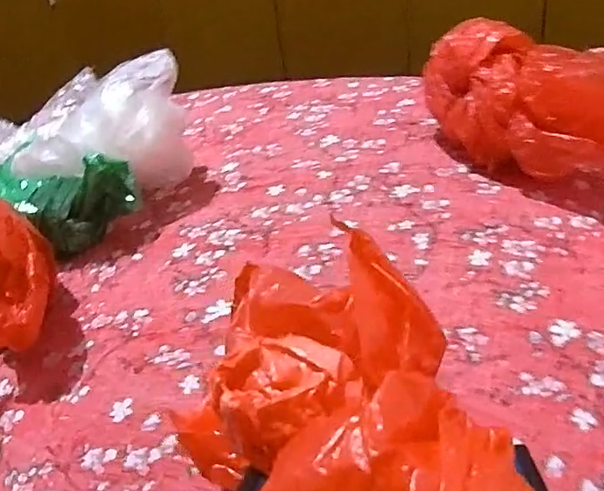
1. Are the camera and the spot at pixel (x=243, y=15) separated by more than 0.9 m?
Yes
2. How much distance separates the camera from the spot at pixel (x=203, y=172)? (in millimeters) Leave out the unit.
313
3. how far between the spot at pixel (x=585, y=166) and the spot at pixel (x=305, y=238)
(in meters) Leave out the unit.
0.13
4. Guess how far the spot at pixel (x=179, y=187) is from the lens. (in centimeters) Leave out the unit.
30
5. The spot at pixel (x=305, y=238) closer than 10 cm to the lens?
No
